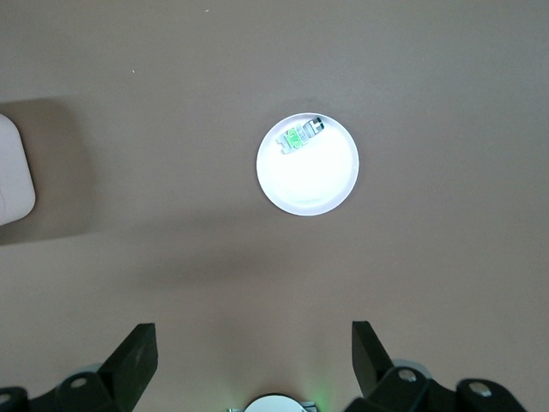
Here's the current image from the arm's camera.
farther target (the spot at <515, 390>, the spot at <366, 336>): the spot at <515, 390>
farther target (the spot at <389, 384>, the spot at <298, 37>): the spot at <298, 37>
true distance the spot at <298, 37> to the spot at <366, 336>: 566mm
distance from camera to the spot at <100, 35>: 578mm
Euclidean distance the spot at <389, 384> to the spot at <498, 33>: 691mm
